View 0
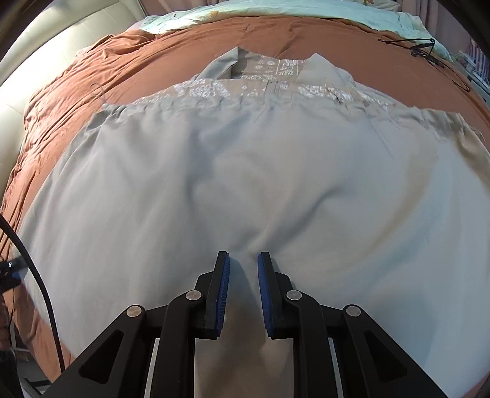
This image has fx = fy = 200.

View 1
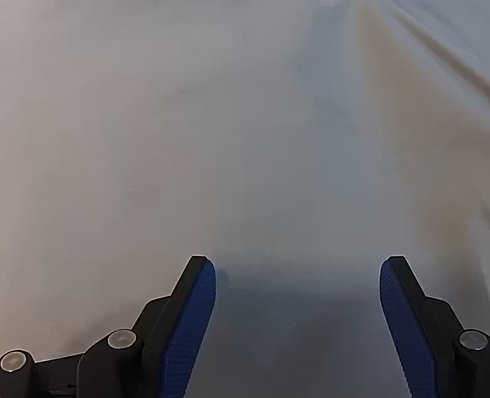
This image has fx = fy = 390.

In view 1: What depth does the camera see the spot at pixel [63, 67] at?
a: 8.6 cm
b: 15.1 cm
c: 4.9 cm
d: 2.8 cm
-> b
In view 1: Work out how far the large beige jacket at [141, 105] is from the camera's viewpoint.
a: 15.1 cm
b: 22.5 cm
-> a
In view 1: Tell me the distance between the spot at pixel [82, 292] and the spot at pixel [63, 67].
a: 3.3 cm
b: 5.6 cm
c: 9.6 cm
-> c
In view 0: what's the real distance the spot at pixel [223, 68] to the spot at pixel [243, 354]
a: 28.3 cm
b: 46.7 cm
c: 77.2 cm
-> a
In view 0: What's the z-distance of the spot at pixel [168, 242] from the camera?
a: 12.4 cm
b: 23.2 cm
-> a
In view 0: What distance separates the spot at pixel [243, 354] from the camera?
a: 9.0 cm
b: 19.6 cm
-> a
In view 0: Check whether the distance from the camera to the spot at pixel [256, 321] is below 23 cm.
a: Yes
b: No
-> a
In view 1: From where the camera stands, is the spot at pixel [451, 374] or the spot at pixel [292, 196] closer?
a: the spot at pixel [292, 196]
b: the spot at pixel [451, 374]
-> b
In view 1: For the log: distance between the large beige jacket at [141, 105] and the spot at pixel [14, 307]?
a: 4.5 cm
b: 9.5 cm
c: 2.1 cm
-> b
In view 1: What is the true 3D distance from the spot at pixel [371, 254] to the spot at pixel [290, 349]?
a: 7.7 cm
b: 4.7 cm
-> b
